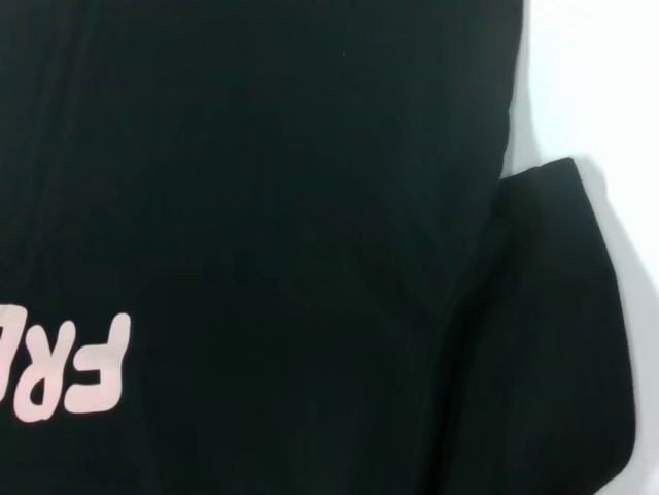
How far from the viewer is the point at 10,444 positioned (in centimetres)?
31.7

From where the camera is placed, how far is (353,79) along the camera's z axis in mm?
303

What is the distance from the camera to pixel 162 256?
1.044 feet

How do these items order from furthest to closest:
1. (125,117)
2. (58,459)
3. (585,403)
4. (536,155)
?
(125,117), (58,459), (536,155), (585,403)

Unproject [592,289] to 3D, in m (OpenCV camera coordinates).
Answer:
(0.091, 0.014, 0.224)

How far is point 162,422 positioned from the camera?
0.924ft

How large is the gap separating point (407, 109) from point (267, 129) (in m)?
0.075

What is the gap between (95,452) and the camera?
292mm

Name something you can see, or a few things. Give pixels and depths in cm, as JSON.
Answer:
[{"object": "sleeve", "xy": [556, 330], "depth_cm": 22.4}]

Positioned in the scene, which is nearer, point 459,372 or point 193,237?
point 459,372

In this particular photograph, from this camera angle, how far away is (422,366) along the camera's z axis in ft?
0.779

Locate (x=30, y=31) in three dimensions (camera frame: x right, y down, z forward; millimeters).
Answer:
(-218, -154, 448)

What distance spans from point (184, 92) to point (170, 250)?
0.096m

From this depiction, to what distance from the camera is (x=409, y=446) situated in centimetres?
22.9

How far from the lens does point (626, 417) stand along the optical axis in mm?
205

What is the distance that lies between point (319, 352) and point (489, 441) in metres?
0.076

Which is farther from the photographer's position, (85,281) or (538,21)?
(85,281)

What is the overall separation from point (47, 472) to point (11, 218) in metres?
0.162
